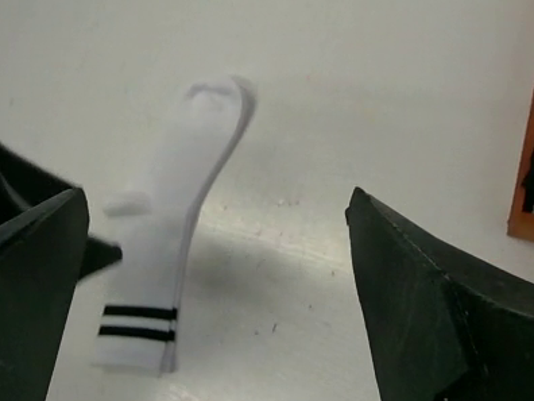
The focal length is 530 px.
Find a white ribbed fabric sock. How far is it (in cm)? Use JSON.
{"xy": [157, 211], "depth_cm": 50.9}
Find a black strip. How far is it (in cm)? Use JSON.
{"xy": [113, 309], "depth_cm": 48.6}
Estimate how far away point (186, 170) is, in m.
0.513
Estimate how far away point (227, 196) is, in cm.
48.4
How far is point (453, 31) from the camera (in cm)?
45.5
